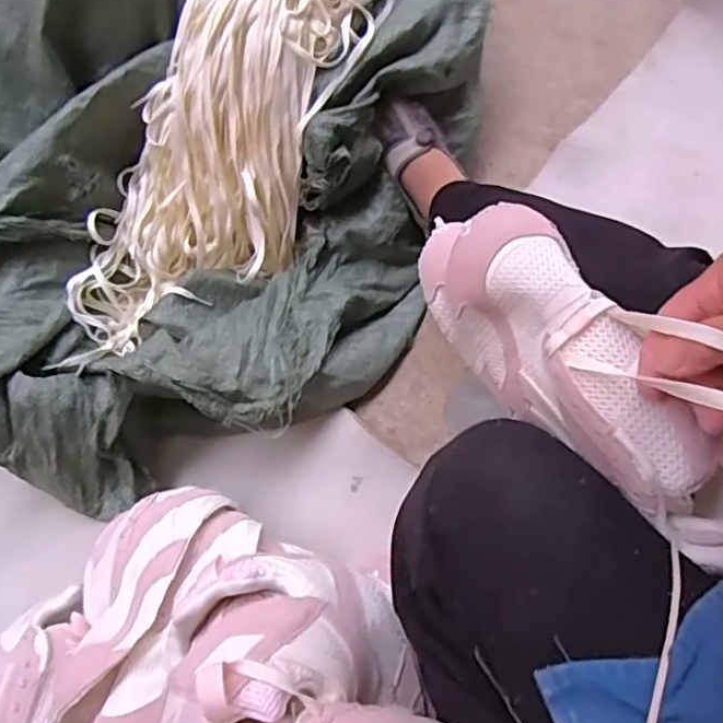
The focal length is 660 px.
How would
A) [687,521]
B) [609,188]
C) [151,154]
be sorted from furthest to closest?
[609,188]
[151,154]
[687,521]

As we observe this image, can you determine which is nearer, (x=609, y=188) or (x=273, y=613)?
(x=273, y=613)

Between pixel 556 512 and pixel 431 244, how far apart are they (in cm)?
19.6

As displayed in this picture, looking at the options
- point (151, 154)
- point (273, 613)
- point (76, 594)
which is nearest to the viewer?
point (273, 613)

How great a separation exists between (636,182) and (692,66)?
8.98 inches

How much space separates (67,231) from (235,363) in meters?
0.239

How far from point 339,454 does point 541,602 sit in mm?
411

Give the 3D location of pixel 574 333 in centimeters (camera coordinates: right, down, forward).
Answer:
(12.0, -1.6, 36.3)

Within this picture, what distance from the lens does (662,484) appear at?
0.344 m

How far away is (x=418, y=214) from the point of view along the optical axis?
763 mm

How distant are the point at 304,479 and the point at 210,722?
354 millimetres

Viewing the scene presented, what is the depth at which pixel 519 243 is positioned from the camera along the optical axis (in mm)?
379

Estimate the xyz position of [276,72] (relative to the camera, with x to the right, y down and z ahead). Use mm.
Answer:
(-87, -296, 660)

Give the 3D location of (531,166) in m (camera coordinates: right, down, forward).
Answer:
(0.231, -0.265, 0.866)

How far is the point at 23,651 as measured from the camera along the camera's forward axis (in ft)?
1.835

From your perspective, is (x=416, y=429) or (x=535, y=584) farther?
(x=416, y=429)

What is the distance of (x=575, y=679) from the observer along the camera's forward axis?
1.032ft

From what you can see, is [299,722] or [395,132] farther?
[395,132]

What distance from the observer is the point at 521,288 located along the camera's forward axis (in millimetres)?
375

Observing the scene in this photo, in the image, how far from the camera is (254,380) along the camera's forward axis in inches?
26.18

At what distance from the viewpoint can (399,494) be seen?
27.95 inches

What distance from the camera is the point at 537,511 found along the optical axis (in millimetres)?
342

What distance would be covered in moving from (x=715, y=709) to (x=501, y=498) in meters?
0.128
